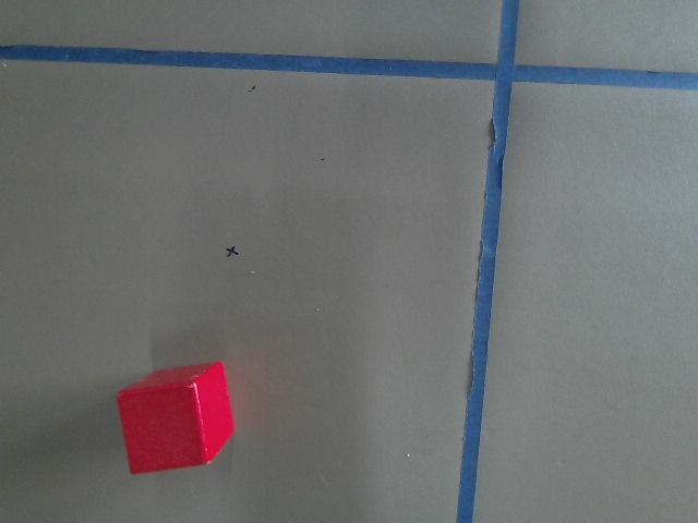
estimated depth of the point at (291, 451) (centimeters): 33.6
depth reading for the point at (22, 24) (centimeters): 33.7
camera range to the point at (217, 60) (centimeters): 32.6
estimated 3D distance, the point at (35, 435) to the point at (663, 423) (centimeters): 41.8
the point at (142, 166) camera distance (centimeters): 33.4
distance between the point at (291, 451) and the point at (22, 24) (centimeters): 33.9
